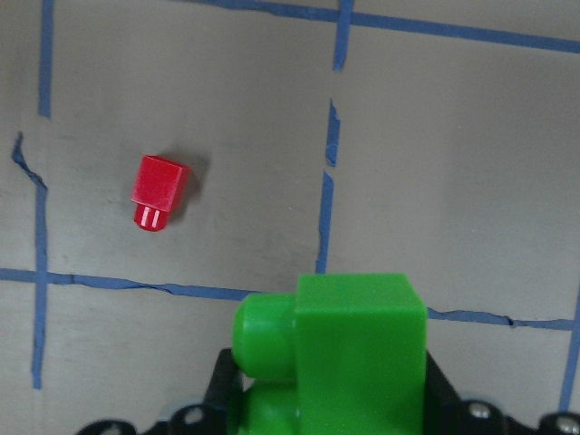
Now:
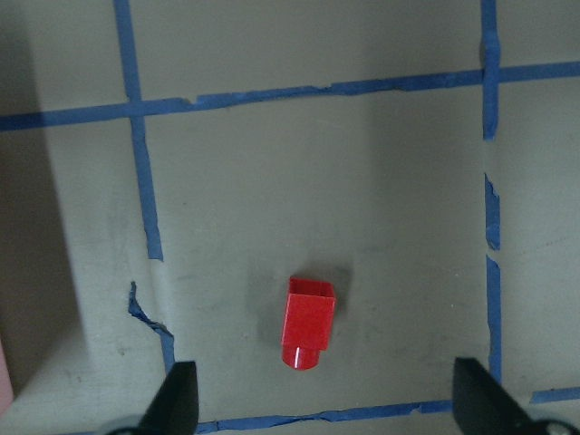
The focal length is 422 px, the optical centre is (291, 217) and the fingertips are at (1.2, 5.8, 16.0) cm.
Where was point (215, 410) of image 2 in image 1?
[72, 264]
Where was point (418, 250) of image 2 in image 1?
[267, 154]
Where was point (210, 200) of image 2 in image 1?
[98, 74]
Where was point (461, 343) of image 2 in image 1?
[294, 244]
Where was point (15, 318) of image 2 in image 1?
out of view
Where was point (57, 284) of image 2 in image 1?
out of view
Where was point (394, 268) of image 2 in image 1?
[245, 166]
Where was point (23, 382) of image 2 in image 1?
out of view
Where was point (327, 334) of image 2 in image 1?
[174, 200]
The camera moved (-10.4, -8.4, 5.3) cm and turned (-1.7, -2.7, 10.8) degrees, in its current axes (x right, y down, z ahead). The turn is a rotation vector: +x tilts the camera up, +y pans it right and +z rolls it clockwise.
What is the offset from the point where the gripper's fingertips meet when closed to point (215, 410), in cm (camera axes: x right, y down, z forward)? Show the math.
Match in image 1: (72, 264)
Lens distortion: small
Without the rotation = (72, 264) rotated by (1.7, 2.7, -10.8) degrees = (108, 288)
Disparity in y = 288 − 410 = -122 px
Pixels from centre = 288 − 217 = 71 px
Depth = (focal length × move down − pixels from centre × move ahead) / disparity = (422 × (-8.4) − 71 × 5.3) / (-122) = (-3544.8 − 376.3) / (-122) = -3921.1 / (-122) = 32.1 cm
Right of the camera = (x − centre x) × depth / focal length = (215 − 291) × 32.1 / 422 = -5.8 cm
Down from the camera = (y − centre y) × depth / focal length = (410 − 217) × 32.1 / 422 = 14.7 cm
Offset = (right, down, depth) − fingertips = (-5.8, 14.7, 32.1) − (1.2, 5.8, 16.0) = (-7.0, 8.9, 16.1) cm
Between the fingers? no
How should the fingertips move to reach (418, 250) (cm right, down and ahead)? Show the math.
Match in image 1: (267, 154)
Lens distortion: small
Without the rotation = (267, 154) rotated by (1.7, 2.7, -10.8) degrees = (274, 145)
Disparity in x = 274 − 418 = -144 px
Pixels from centre = 274 − 291 = -17 px
Depth = (focal length × move right − pixels from centre × move ahead) / disparity = (422 × (-10.4) − (-17) × 5.3) / (-144) = (-4388.8 − (-90.1)) / (-144) = -4298.7 / (-144) = 29.9 cm
Right of the camera = (x − centre x) × depth / focal length = (418 − 291) × 29.9 / 422 = 9.0 cm
Down from the camera = (y − centre y) × depth / focal length = (250 − 217) × 29.9 / 422 = 2.3 cm
Offset = (right, down, depth) − fingertips = (9.0, 2.3, 29.9) − (1.2, 5.8, 16.0) = (7.8, -3.5, 13.9) cm
Between the fingers? no
